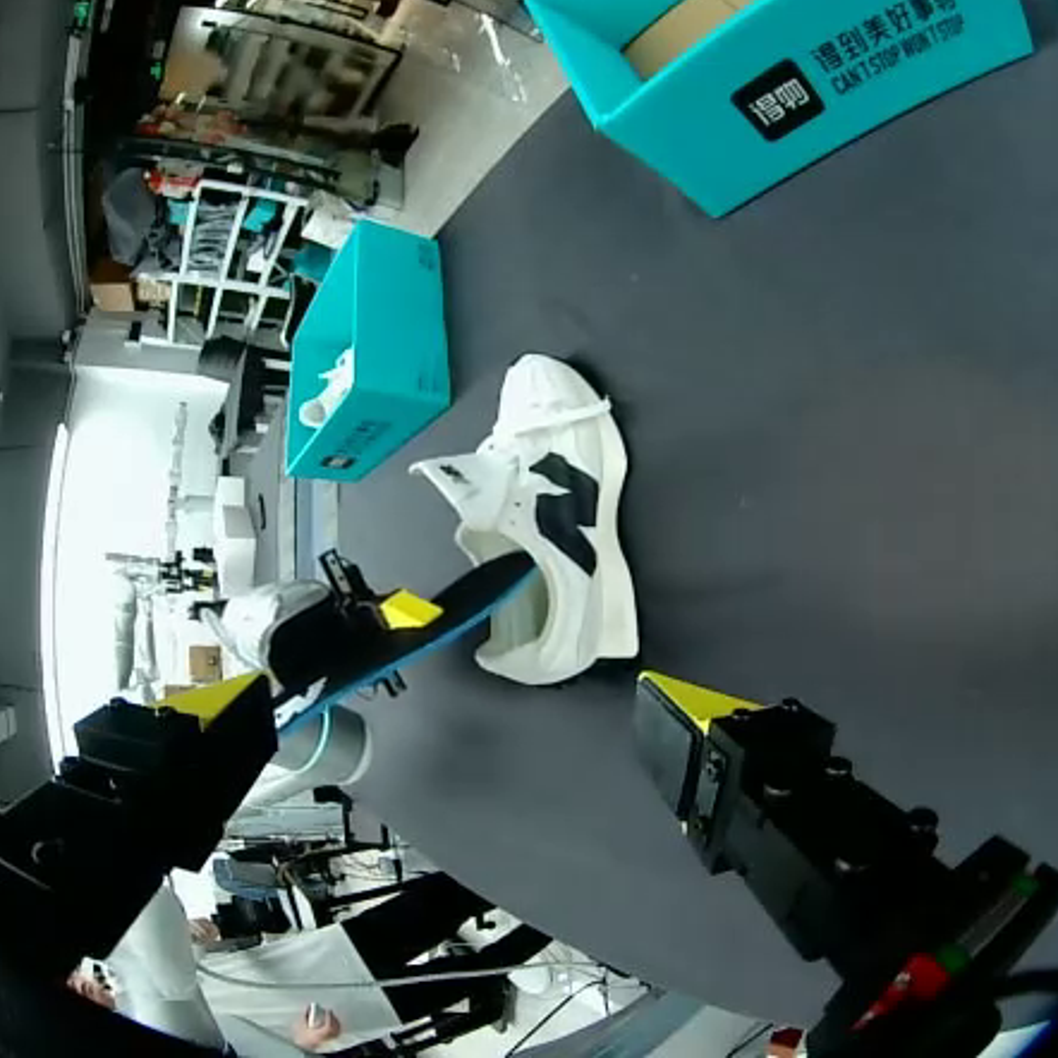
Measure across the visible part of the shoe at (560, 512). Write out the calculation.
Physical span: about 13.6 cm
Edge pixels: (463, 547), (621, 491)
Span in the image = sqrt((621 - 463)^2 + (547 - 491)^2) = 168 px
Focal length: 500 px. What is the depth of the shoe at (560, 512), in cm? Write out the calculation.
Distance = focal length * physical span / span in the image = 500 * 13.6 / 168 = 40.5 cm
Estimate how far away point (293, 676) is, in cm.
37.1
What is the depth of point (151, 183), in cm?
237.2
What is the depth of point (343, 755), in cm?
52.8
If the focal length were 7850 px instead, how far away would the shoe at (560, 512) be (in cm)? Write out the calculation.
Distance = focal length * physical span / span in the image = 7850 * 13.6 / 168 = 635.5 cm
